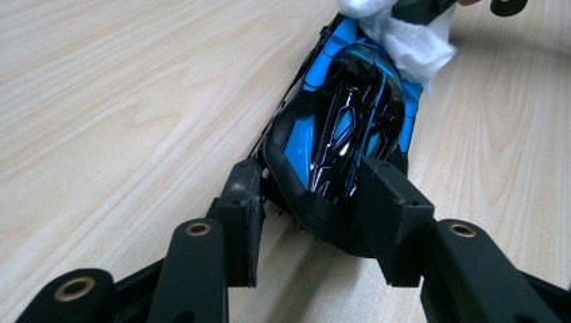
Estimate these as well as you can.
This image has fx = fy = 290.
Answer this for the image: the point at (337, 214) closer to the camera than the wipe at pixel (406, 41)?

Yes.

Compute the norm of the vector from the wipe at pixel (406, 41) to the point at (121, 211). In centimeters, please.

15.7 cm.

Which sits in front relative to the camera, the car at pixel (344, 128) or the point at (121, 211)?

The car at pixel (344, 128).

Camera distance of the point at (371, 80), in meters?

0.115 m.

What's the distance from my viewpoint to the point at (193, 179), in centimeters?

13.8 cm.

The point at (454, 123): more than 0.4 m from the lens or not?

No.

